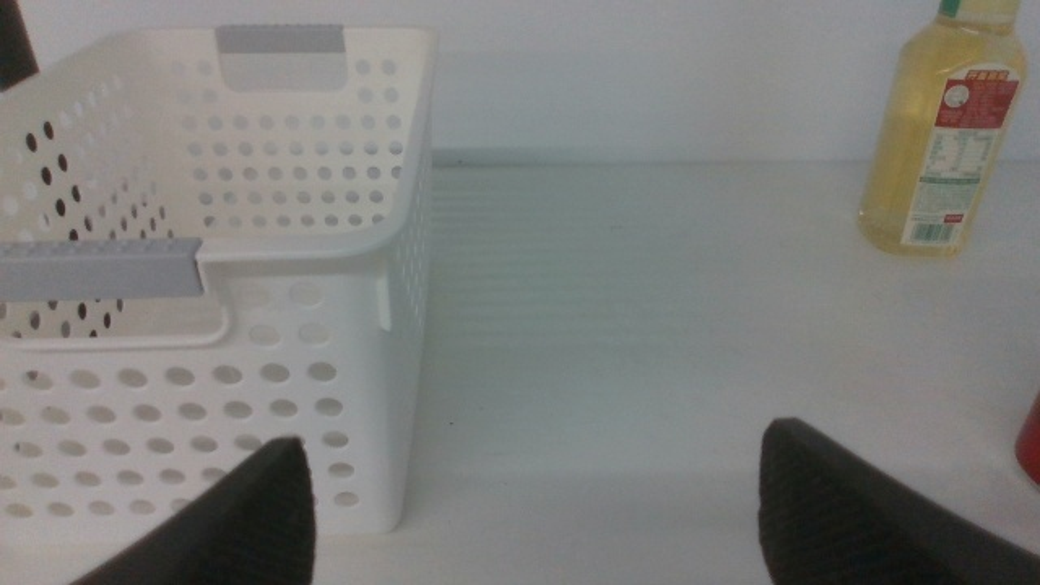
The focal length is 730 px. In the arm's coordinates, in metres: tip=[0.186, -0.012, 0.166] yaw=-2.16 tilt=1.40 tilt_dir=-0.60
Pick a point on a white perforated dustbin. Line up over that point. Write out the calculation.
White perforated dustbin: at (244, 293)
Where the gripper would land: below the picture
Error right in the picture ≈ -0.089 m
Error up in the picture ≈ 0.113 m
Picture right, in the arm's axes = (cos(yaw), sin(yaw)) = (cos(-2.16), sin(-2.16)) = (-0.556, -0.831)
Picture up, in the arm's axes = (-sin(yaw), cos(yaw)) = (0.831, -0.556)
Move = error right * picture right + error up * picture up = -0.089 * (-0.556, -0.831) + 0.113 * (0.831, -0.556) = (0.143, 0.011) m
New position = tip + move = (0.186, -0.012) + (0.143, 0.011) = (0.329, -0.001) m
Distance to move = sqrt(0.143^2 + 0.011^2) = 0.143 m
Lined up before the move (within 0.02 m)? 0.143 >= 0.02, so no
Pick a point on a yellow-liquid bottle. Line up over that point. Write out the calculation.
Yellow-liquid bottle: at (946, 138)
Where the gripper would land: below the picture
Error right in the picture ≈ 0.259 m
Error up in the picture ≈ 0.345 m
Picture right, in the arm's axes = (cos(yaw), sin(yaw)) = (cos(-2.16), sin(-2.16)) = (-0.556, -0.831)
Picture up, in the arm's axes = (-sin(yaw), cos(yaw)) = (0.831, -0.556)
Move = error right * picture right + error up * picture up = 0.259 * (-0.556, -0.831) + 0.345 * (0.831, -0.556) = (0.143, -0.407) m
New position = tip + move = (0.186, -0.012) + (0.143, -0.407) = (0.329, -0.419) m
Distance to move = sqrt(0.143^2 + (-0.407)^2) = 0.431 m
Lined up before the move (within 0.02 m)? 0.431 >= 0.02, so no
